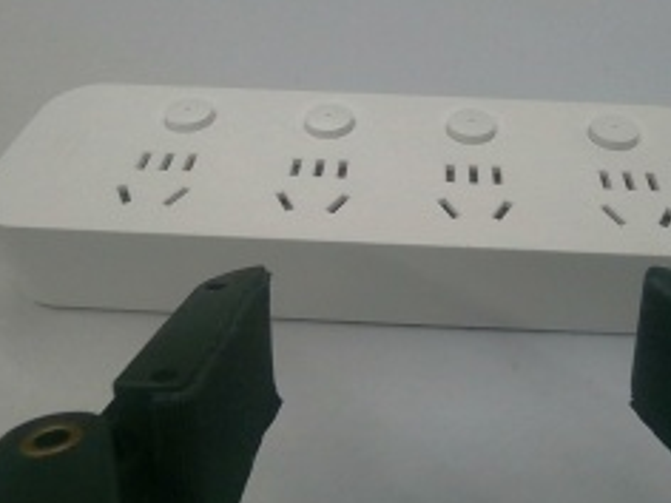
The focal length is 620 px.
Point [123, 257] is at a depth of 16 cm.
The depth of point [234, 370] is 8 cm.
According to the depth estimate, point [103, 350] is 17 cm from the camera.
